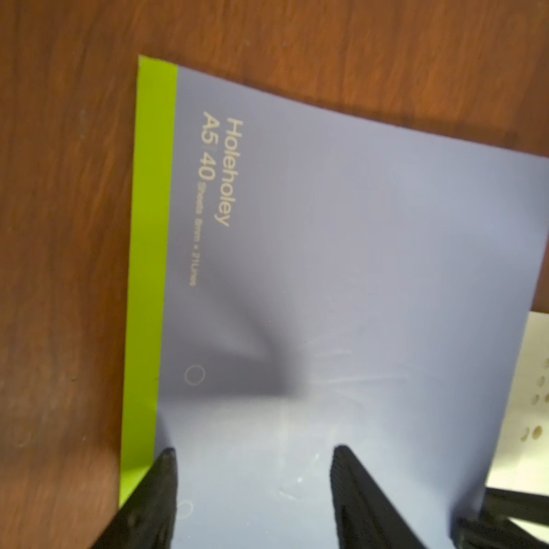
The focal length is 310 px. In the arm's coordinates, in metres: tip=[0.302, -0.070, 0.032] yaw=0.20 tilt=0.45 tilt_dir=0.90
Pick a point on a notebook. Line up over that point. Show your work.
Notebook: at (349, 238)
Going straight down, the gripper lands at: (244, 422)
Offset right in the picture ~ 0.039 m
Offset up in the picture ~ 0.061 m
Picture right, in the arm's axes = (cos(yaw), sin(yaw)) = (cos(0.20), sin(0.20)) = (0.980, 0.199)
Picture up, in the arm's axes = (-sin(yaw), cos(yaw)) = (-0.199, 0.980)
Move = offset right * picture right + offset up * picture up = 0.039 * (0.980, 0.199) + 0.061 * (-0.199, 0.980) = (0.026, 0.068) m
Target = tip + move = (0.302, -0.070) + (0.026, 0.068) = (0.328, -0.002) m
Distance to move = sqrt(0.026**2 + 0.068**2) = 0.073 m
Lined up before moving (within 0.02 m)? 0.073 >= 0.02, so no
